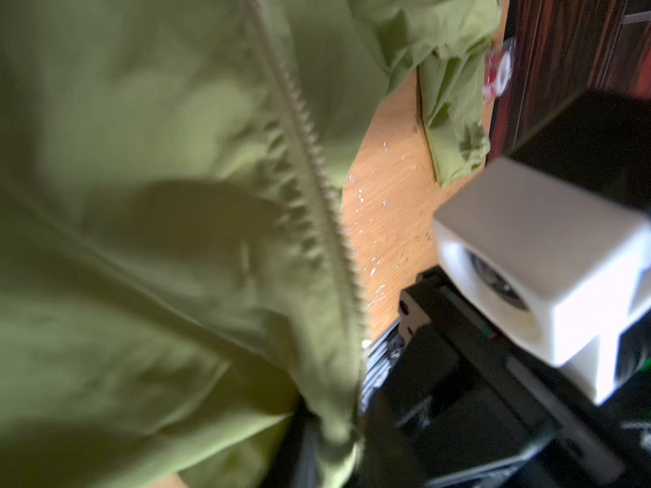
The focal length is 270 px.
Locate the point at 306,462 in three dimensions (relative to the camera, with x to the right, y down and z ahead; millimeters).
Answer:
(-5, 51, 67)

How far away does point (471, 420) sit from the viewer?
0.095 metres

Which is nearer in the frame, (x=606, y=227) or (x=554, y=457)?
(x=606, y=227)

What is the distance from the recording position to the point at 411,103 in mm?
330

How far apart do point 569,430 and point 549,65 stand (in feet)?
1.987

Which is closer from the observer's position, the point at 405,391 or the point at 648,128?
the point at 648,128

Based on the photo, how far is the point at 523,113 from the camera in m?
0.520

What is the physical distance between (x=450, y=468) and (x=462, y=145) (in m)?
0.408

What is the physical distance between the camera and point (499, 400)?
3.79 inches

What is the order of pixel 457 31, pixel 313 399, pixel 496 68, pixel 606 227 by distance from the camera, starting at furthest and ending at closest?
pixel 496 68 > pixel 457 31 > pixel 313 399 > pixel 606 227

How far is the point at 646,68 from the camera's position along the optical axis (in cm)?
39.0

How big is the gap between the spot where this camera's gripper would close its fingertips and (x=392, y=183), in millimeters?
296

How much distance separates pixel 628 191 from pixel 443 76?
33.6 centimetres

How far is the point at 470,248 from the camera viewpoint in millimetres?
55

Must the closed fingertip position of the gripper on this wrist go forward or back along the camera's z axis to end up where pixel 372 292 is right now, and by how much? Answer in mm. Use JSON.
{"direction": "forward", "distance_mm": 290}

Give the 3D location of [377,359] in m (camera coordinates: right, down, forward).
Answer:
(0.087, 0.180, 0.448)

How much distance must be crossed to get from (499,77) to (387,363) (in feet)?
1.548

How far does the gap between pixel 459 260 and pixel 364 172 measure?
0.255m

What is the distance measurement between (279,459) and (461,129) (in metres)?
0.431

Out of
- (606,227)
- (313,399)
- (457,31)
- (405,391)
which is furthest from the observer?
(457,31)

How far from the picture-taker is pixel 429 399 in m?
0.104

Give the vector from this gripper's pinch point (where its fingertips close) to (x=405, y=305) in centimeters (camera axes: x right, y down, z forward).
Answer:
(3.7, -2.3, 4.4)

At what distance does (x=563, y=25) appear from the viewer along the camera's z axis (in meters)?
0.437

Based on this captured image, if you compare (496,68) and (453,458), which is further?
(496,68)

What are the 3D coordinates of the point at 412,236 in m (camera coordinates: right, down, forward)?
(0.138, -0.011, 0.424)

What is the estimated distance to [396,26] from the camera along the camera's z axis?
22.2 centimetres
